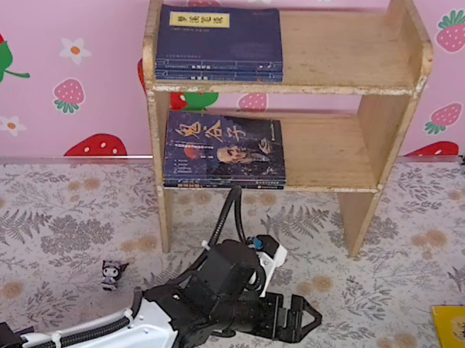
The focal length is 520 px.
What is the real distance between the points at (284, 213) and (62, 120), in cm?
55.1
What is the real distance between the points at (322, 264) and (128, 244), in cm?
40.5
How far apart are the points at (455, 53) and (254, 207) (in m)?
0.52
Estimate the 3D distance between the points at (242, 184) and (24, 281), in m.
0.49
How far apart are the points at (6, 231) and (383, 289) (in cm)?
79.5
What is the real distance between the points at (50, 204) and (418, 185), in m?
0.85
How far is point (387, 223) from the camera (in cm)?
112.5
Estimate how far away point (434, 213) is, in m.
1.15
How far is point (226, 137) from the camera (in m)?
0.94
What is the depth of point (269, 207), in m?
1.16
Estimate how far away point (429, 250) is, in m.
1.08
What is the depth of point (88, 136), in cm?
124.2
